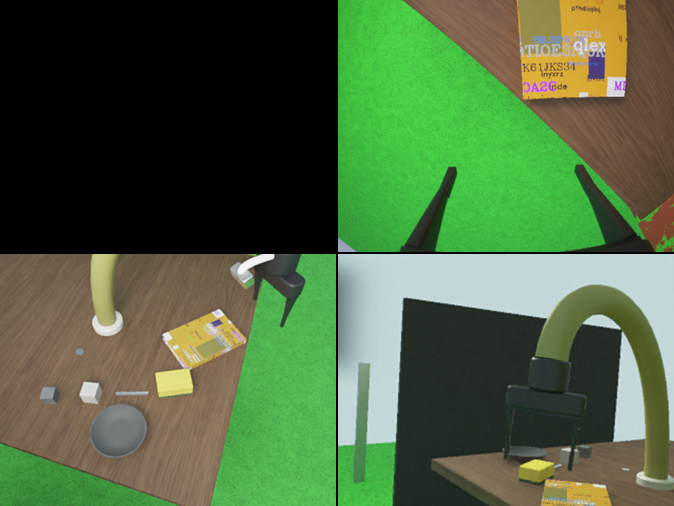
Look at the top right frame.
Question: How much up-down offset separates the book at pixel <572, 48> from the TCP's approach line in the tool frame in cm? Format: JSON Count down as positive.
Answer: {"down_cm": -10.4}

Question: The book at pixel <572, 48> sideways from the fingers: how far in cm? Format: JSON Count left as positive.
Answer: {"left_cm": -6.8}

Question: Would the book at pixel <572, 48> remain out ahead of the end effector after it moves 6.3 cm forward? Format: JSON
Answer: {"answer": true}

